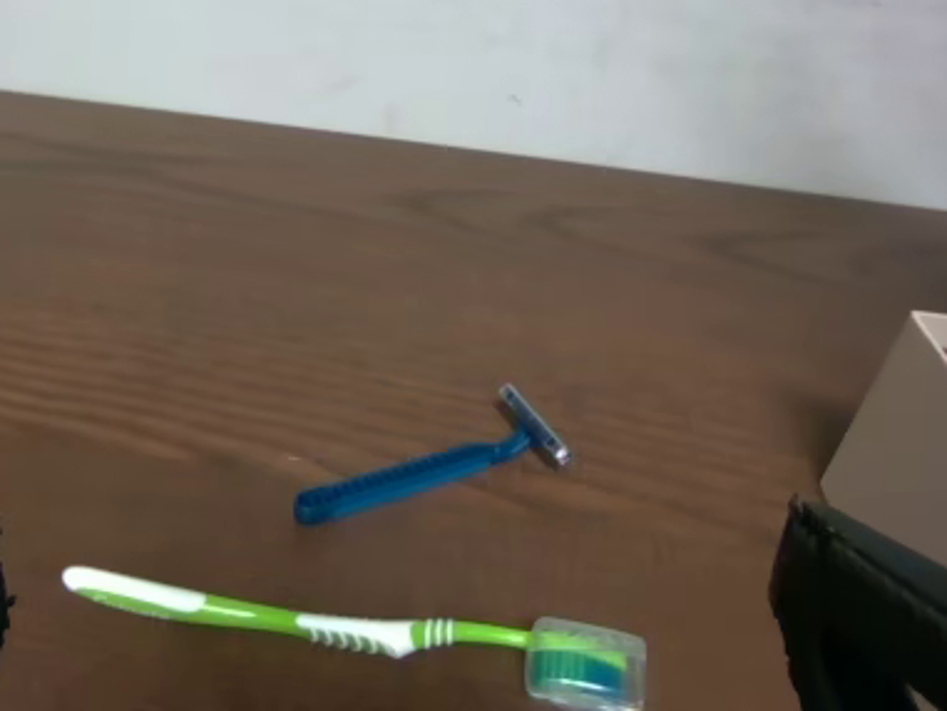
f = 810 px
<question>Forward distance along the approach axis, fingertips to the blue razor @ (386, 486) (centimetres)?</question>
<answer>17.5 centimetres</answer>
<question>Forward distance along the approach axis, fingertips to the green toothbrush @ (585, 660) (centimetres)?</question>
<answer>10.1 centimetres</answer>
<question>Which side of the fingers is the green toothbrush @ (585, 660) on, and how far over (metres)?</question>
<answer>right: 0.068 metres</answer>
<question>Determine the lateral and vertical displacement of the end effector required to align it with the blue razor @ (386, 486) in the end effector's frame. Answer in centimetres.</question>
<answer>right: 0.6 centimetres, down: 14.4 centimetres</answer>
